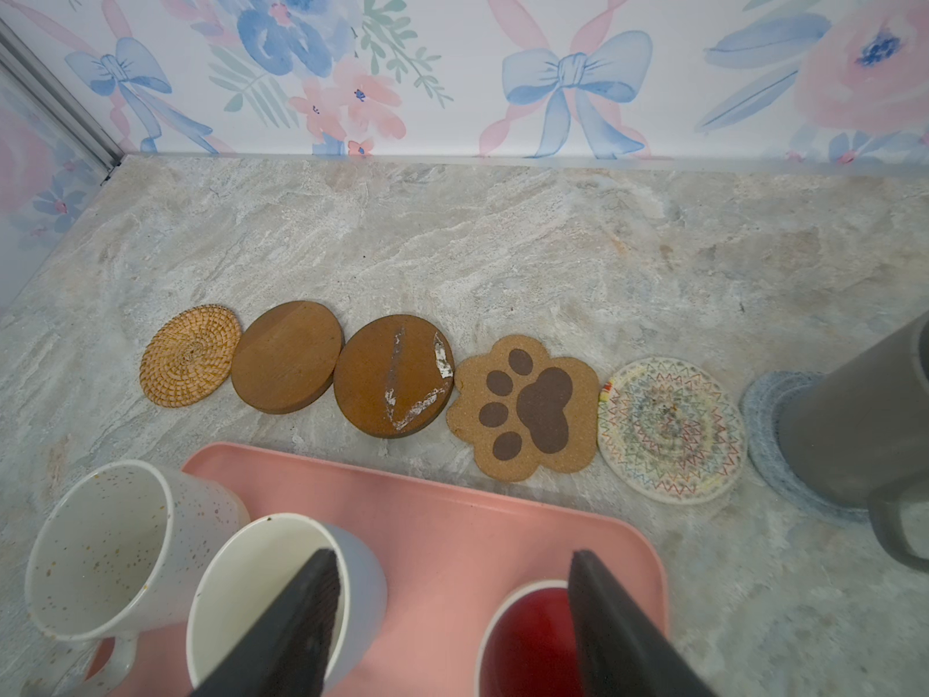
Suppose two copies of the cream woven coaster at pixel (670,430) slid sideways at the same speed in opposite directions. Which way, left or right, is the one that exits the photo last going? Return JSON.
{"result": "left"}
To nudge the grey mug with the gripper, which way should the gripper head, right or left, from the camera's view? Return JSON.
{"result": "right"}
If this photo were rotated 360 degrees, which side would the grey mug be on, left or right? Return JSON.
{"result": "right"}
